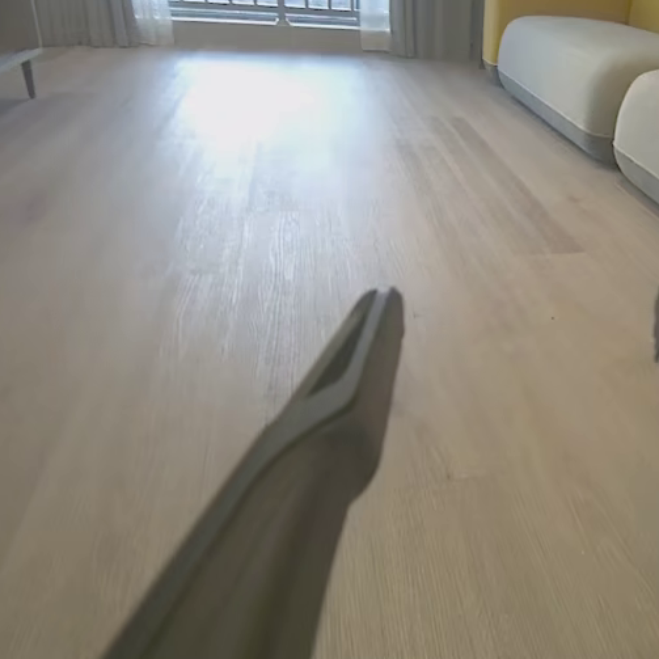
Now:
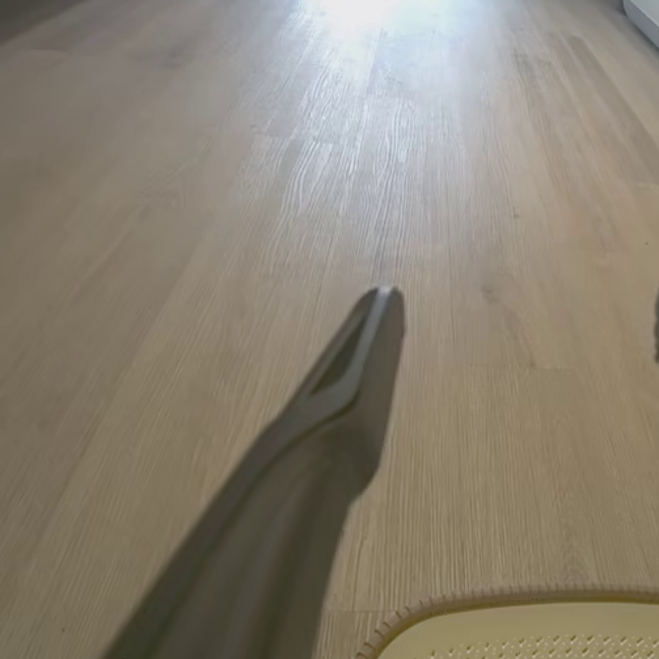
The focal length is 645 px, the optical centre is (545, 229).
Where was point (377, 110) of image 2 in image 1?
[260, 229]
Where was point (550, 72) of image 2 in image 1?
[438, 158]
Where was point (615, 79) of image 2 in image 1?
[503, 154]
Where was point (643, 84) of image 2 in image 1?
[532, 154]
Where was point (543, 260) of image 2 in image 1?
[449, 359]
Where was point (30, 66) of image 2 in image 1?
out of view
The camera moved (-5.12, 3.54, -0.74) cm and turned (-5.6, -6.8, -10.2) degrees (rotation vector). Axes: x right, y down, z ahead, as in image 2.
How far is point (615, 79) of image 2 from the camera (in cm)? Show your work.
Same point in image 1: (503, 154)
Lens distortion: small
With the camera's turn undone = (503, 154) rotated by (5.6, 6.8, 10.2) degrees = (599, 90)
Shift in x = 599 - 615 = -16 px
Pixels from centre = 599 - 545 = 54 px
Depth = (focal length × move right - pixels from centre × move ahead) / shift = (645 × (-5.12) - 54 × (-0.74)) / (-16) = (-3302.4 - (-39.96)) / (-16) = -3262.44 / (-16) = 203.9 cm
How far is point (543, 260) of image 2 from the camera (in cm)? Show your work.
Same point in image 1: (449, 359)
Lens distortion: small
With the camera's turn undone = (449, 359) rotated by (5.6, 6.8, 10.2) degrees = (511, 282)
Shift in x = 511 - 543 = -32 px
Pixels from centre = 511 - 545 = -34 px
Depth = (focal length × move right - pixels from centre × move ahead) / shift = (645 × (-5.12) - (-34) × (-0.74)) / (-32) = (-3302.4 - 25.16) / (-32) = -3327.56 / (-32) = 104.0 cm
